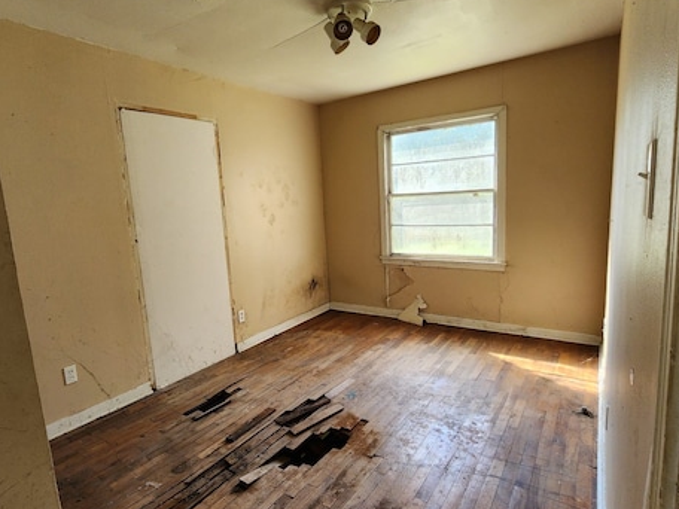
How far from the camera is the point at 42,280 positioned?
2.30 meters

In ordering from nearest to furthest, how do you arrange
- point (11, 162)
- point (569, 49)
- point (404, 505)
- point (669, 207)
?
1. point (669, 207)
2. point (404, 505)
3. point (11, 162)
4. point (569, 49)

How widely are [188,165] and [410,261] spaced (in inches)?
97.5

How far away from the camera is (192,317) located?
3.26m

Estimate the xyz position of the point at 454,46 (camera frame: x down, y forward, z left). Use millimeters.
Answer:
(-1599, 3181, -872)

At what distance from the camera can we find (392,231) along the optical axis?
4532 millimetres

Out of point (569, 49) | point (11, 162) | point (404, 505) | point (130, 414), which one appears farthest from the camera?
point (569, 49)

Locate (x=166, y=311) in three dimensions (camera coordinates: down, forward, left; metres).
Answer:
(0.46, 3.04, 1.39)

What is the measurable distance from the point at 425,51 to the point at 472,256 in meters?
1.97

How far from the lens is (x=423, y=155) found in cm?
424

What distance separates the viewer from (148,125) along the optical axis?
2.90m

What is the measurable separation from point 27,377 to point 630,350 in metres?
1.40

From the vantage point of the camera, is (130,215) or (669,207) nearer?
(669,207)

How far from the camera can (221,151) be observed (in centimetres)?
353

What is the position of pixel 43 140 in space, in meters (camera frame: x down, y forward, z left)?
(-0.70, 2.31, 1.83)

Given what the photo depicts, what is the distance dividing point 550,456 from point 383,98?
352cm

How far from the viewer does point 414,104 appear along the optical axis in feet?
13.6

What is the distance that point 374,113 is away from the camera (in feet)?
14.4

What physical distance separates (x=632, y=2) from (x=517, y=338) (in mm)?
2801

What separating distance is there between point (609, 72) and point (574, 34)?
434mm

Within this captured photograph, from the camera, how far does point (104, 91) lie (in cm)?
263

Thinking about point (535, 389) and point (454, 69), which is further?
point (454, 69)
